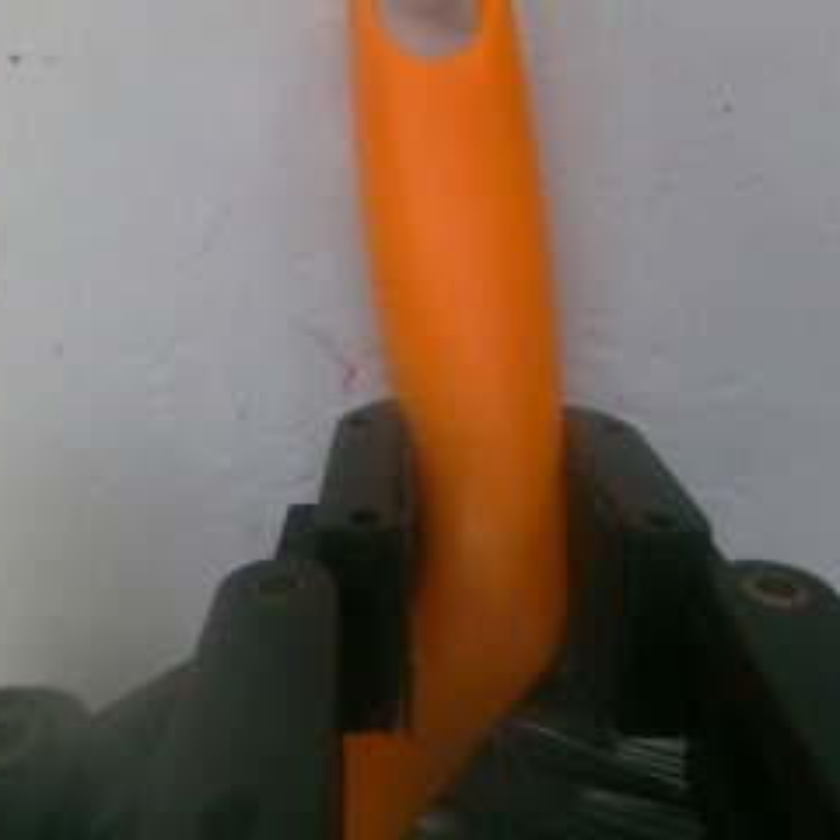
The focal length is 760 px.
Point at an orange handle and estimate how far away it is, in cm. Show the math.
Position in the image: (446, 148)
Opposite edges: (456, 57), (456, 771)
Span in pixels = 771 - 57 = 714 px
True span ≈ 7.9 cm
Distance from the camera = focal length × true span / span in pixels = 760 × 7.9 / 714 = 8.4 cm
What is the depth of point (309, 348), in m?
0.117
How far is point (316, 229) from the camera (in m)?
0.120
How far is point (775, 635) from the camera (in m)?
0.060
